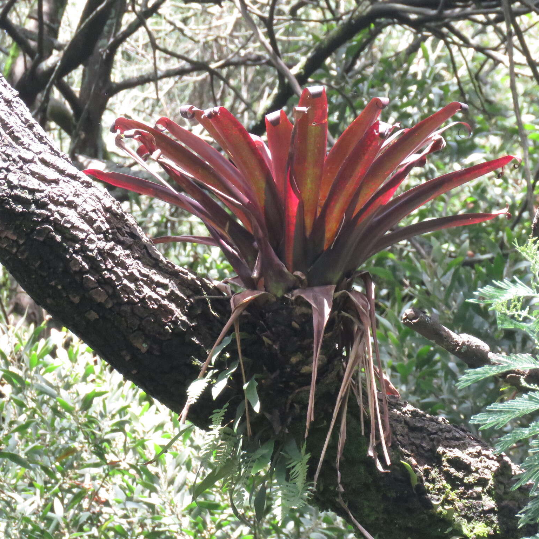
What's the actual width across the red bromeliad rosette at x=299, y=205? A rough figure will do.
566 millimetres
